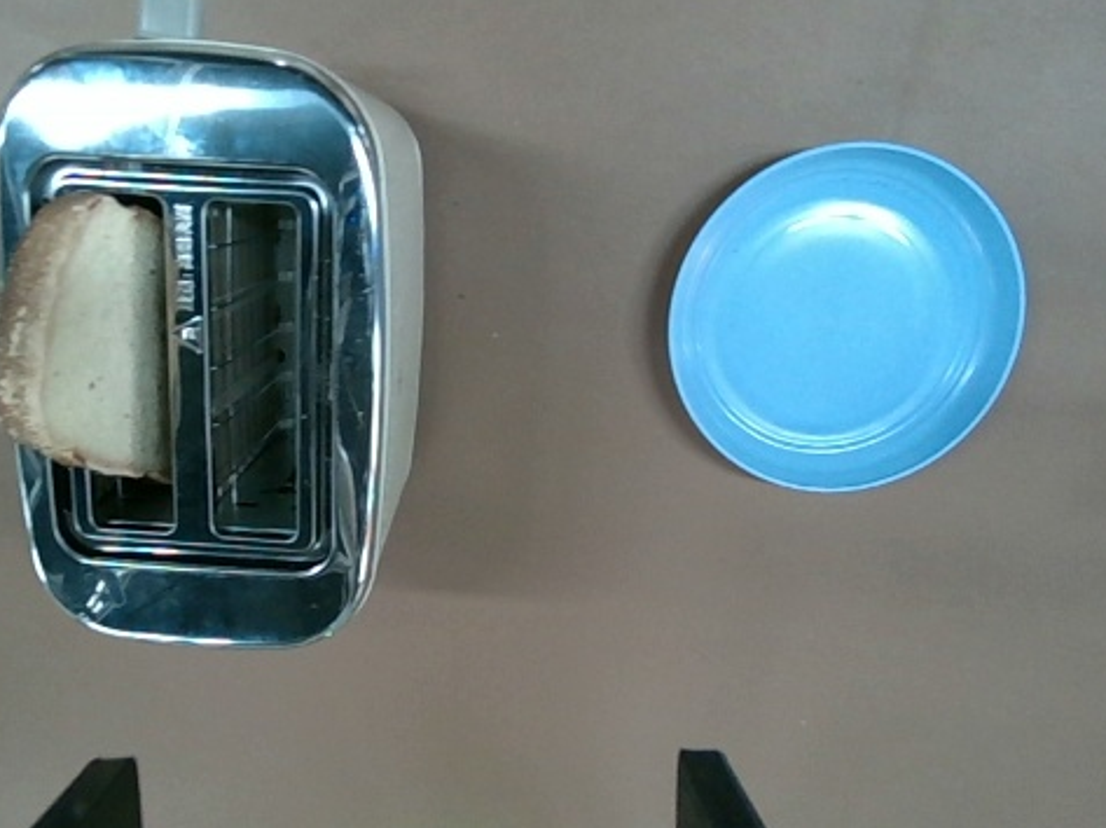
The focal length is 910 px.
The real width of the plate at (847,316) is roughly eight inches.
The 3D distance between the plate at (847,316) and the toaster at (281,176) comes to thirteen inches.
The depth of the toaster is thirteen inches.
